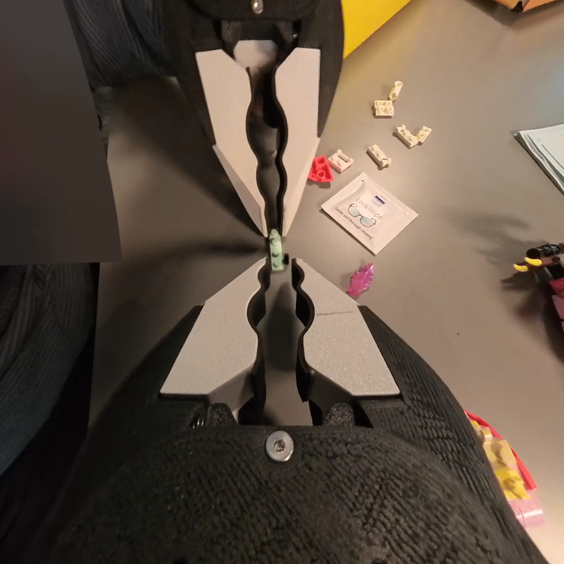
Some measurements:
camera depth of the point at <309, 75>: 13 centimeters
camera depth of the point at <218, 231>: 18 centimeters
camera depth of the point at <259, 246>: 17 centimeters
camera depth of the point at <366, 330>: 8 centimeters
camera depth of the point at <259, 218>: 16 centimeters
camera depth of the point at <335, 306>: 10 centimeters
